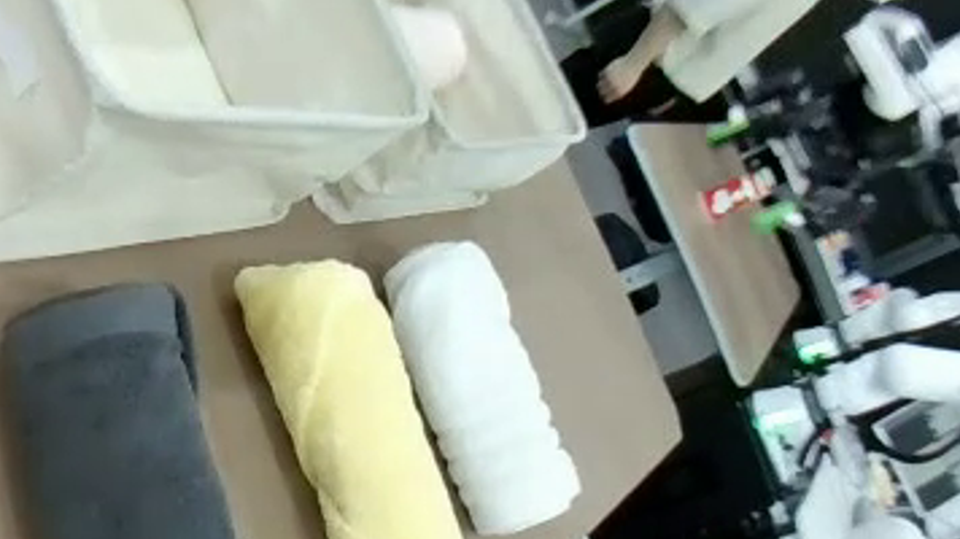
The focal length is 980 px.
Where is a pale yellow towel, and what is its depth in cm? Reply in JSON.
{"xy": [319, 327], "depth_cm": 54.6}
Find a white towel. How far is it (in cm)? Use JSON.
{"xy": [467, 362], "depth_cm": 66.3}
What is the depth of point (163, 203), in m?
0.506
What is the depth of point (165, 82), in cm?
60.8
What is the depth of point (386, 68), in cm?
59.1
